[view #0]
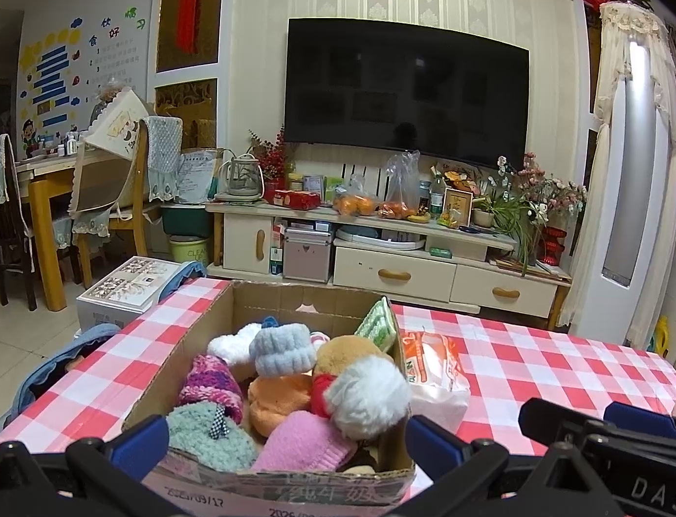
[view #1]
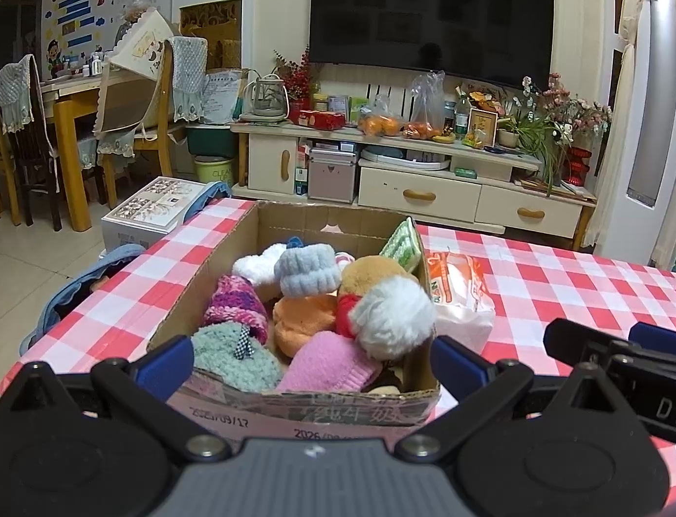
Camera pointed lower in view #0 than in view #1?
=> no
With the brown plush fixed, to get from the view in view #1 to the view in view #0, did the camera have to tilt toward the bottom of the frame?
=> no
